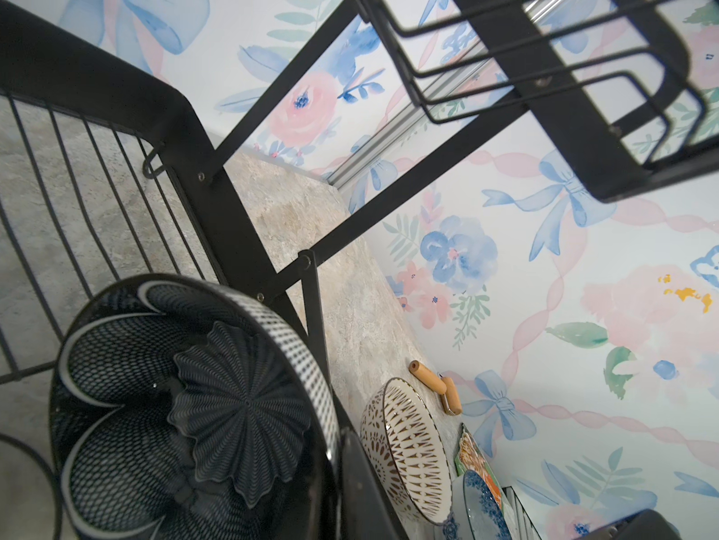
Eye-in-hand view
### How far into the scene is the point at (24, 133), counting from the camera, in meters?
0.16

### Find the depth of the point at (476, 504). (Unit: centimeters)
37

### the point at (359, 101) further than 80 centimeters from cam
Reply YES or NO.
NO.

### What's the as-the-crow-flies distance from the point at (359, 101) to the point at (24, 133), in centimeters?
47

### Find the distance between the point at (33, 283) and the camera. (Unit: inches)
5

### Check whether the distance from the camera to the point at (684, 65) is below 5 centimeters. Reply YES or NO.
NO.

